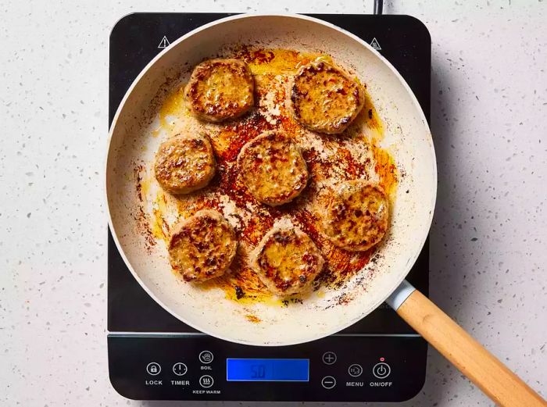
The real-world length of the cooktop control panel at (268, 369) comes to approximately 284 millimetres.
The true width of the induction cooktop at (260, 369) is 287 millimetres.
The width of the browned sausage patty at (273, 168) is 63 millimetres.
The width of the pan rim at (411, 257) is 282 millimetres.
